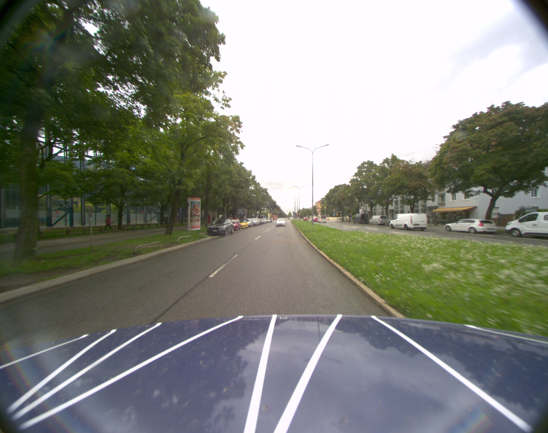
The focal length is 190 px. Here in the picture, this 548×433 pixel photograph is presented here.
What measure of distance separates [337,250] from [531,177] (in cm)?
2601

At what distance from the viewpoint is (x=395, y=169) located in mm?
31620

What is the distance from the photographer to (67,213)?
22297mm

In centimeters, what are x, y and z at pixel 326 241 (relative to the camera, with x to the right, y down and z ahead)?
(281, 123, 1052)

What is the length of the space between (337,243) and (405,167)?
29982 mm

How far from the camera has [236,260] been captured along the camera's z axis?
26.1 feet

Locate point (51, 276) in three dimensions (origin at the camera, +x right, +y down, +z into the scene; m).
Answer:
(-6.41, 1.66, 5.51)

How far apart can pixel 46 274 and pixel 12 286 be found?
735mm

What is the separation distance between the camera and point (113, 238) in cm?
1414

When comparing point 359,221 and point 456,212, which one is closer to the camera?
point 456,212

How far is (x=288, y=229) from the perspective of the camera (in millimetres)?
24133

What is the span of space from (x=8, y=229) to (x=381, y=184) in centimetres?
5247

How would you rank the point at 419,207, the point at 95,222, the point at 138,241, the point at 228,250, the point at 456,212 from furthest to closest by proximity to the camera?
the point at 419,207
the point at 456,212
the point at 95,222
the point at 138,241
the point at 228,250

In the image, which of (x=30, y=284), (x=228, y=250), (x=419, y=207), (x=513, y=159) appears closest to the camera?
(x=30, y=284)

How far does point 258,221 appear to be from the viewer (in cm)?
3952

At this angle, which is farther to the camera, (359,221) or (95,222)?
(359,221)

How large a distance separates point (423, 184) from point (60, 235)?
41051 millimetres

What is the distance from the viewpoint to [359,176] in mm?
50986

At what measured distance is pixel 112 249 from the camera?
1009 centimetres

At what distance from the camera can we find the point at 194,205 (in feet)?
67.6

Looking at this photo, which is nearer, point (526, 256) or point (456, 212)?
point (526, 256)

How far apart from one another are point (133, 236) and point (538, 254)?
22.5 meters

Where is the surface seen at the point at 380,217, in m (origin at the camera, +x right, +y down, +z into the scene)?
(20.34, -0.17, 37.28)
